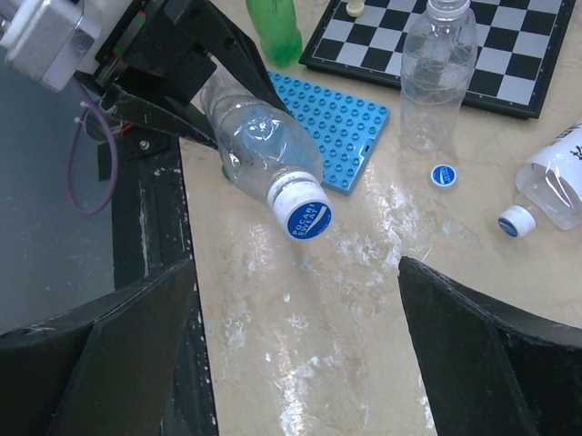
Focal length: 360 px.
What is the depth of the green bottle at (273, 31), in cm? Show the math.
Physical size ≈ 5.3 cm
Edges: (259, 35), (297, 26)
Size in pixels = √((297 - 259)² + (35 - 26)²) = 39 px
Distance from the camera = focal length · physical size / size in pixels = 360 · 5.3 / 39 = 48.9 cm
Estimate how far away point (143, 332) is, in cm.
10.2
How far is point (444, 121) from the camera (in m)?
0.391
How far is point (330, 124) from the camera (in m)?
0.461
